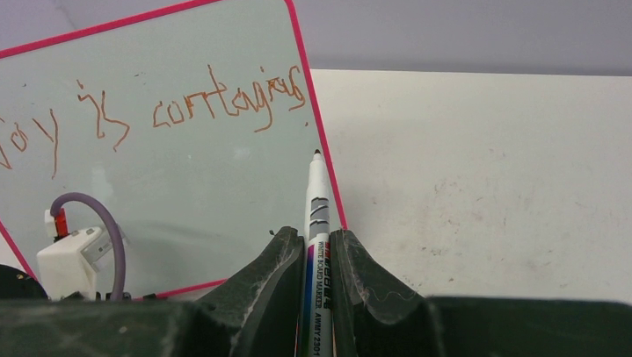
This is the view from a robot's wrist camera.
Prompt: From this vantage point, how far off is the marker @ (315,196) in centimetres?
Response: 15.4 cm

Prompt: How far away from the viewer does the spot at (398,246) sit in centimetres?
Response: 44.2 cm

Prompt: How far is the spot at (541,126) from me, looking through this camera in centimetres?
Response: 51.8 cm

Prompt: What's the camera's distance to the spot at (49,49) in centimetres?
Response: 34.2 cm

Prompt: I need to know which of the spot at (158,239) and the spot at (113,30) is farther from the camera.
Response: the spot at (158,239)

